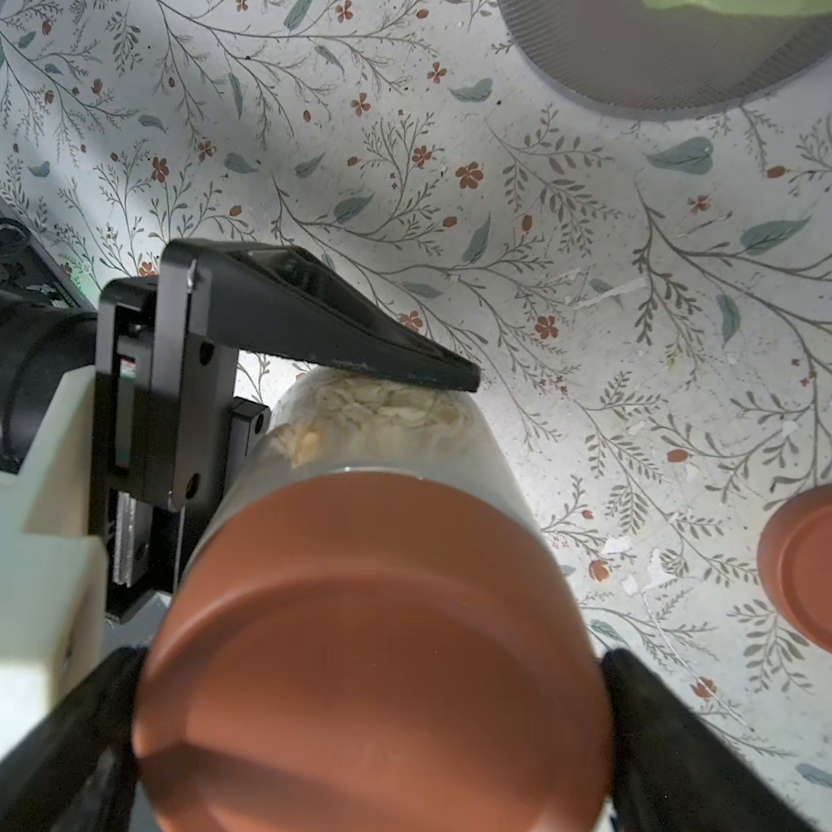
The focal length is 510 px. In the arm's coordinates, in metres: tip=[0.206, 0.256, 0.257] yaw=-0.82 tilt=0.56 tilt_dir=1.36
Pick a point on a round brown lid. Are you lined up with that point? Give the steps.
Round brown lid: pixel (372, 695)
Going straight down, the gripper lands at: (380, 680)
Offset right in the image ≈ 0.004 m
Offset up in the image ≈ 0.007 m (as if seen from straight overhead; perspective puts the point's pixel below the landing spot)
Image right, in the arm's axes = (cos(yaw), sin(yaw)) = (cos(-0.82), sin(-0.82)) = (0.682, -0.731)
Image up, in the arm's axes = (-sin(yaw), cos(yaw)) = (0.731, 0.682)
Move = offset right · image right + offset up · image up = 0.004 · (0.682, -0.731) + 0.007 · (0.731, 0.682) = (0.008, 0.002) m
Target = tip + move = (0.206, 0.256) + (0.008, 0.002) = (0.214, 0.258) m
Distance to move = √(0.008² + 0.002²) = 0.008 m
Lined up (within 0.02 m)? 0.008 < 0.02, so yes
